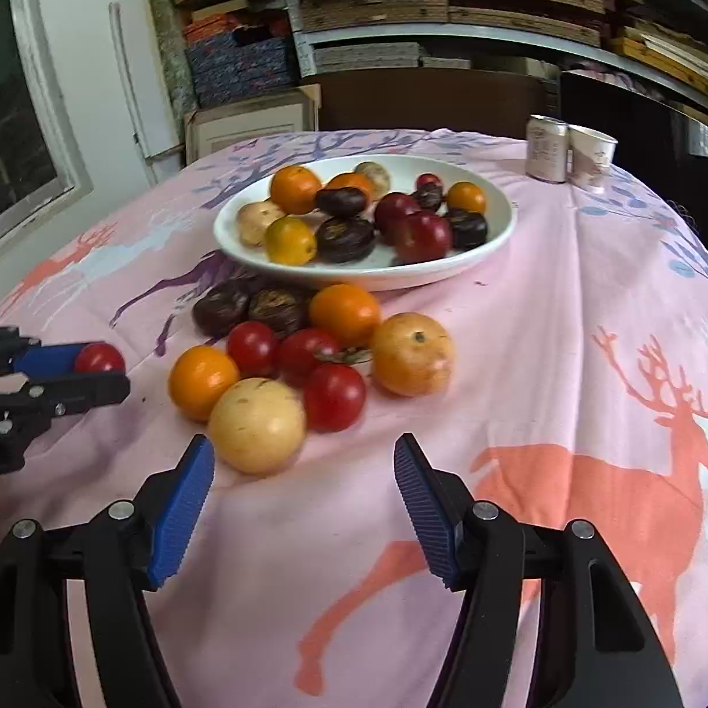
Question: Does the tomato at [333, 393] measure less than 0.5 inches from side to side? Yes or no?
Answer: no

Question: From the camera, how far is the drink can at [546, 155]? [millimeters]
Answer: Depth: 343 millimeters.

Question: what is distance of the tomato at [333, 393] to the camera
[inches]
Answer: The tomato at [333, 393] sits about 6.1 inches away.

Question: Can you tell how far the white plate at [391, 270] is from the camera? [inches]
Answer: Its depth is about 7.5 inches.

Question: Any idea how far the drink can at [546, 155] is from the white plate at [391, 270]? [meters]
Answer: It comes to 0.380 meters.

